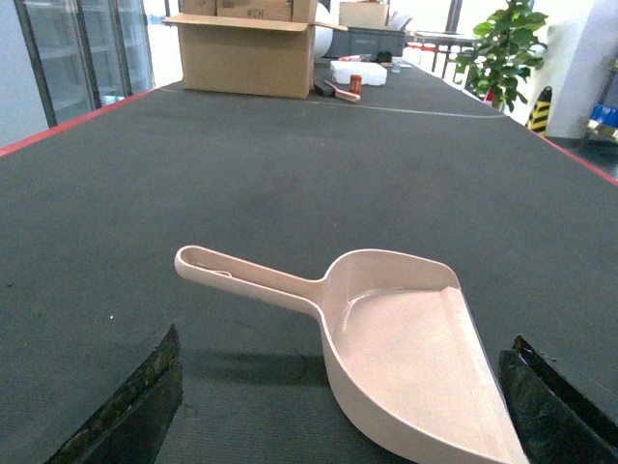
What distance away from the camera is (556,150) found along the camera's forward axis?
1.08 metres

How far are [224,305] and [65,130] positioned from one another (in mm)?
783

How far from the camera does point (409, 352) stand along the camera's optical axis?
35.8 cm

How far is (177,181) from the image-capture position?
69.4 centimetres

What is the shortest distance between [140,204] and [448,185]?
0.59m

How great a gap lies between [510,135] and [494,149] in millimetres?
195

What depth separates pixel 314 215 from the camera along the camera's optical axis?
613 millimetres

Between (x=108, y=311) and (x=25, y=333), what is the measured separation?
2.77 inches

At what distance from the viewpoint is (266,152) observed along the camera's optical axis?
2.916 ft

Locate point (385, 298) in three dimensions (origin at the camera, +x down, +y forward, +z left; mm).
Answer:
(59, 411, -73)

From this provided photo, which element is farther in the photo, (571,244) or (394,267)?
(571,244)

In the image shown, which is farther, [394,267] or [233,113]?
[233,113]

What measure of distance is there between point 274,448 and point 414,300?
20.7cm

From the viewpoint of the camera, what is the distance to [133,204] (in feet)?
1.98

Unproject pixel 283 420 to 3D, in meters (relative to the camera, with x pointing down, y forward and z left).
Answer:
(0.138, 0.301, 0.026)

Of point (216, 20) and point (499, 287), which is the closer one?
point (499, 287)

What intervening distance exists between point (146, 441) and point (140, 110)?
120.4 centimetres

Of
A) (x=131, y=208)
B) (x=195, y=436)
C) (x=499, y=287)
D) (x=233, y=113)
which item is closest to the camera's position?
(x=195, y=436)

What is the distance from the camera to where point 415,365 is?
344 mm

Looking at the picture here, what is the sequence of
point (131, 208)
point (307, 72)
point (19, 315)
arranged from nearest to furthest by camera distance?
point (19, 315), point (131, 208), point (307, 72)

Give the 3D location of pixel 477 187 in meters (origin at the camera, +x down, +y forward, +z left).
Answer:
(-0.115, 0.805, -0.334)

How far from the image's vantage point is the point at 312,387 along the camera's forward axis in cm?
33.0

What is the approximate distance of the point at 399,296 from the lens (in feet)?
1.36
